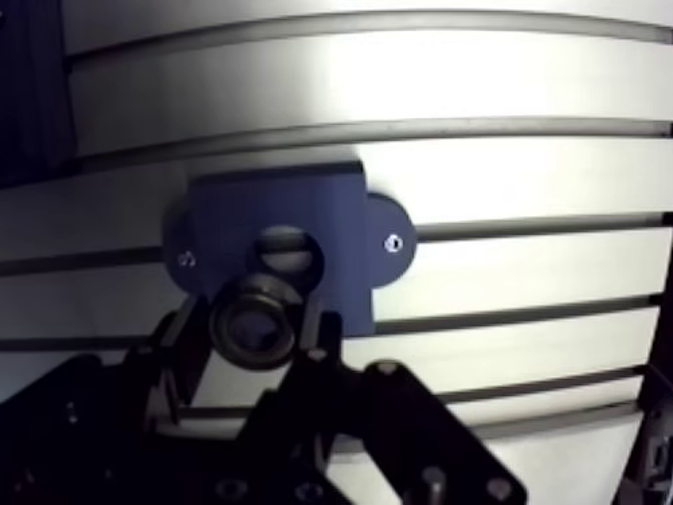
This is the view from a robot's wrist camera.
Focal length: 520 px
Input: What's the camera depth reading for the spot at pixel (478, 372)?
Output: Roughly 10.8 inches
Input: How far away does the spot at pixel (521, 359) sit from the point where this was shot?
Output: Roughly 10.7 inches
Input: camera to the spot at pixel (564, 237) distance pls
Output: Roughly 9.6 inches
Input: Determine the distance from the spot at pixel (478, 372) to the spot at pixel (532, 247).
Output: Roughly 3.0 inches
